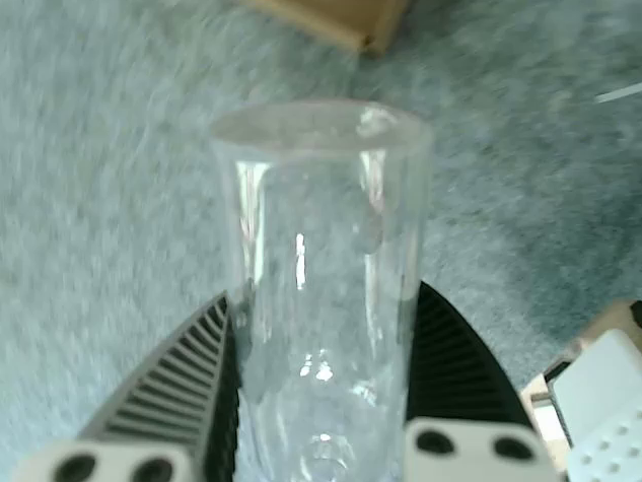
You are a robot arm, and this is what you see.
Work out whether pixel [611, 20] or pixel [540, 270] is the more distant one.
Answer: pixel [540, 270]
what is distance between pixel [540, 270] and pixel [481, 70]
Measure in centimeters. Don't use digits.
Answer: ten centimetres
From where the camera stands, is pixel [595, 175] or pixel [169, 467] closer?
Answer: pixel [169, 467]
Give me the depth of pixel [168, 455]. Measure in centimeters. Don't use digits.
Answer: eight centimetres
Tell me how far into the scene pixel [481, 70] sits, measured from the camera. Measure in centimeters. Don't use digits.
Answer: twenty centimetres
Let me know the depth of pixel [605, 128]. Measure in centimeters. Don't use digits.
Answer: twenty centimetres
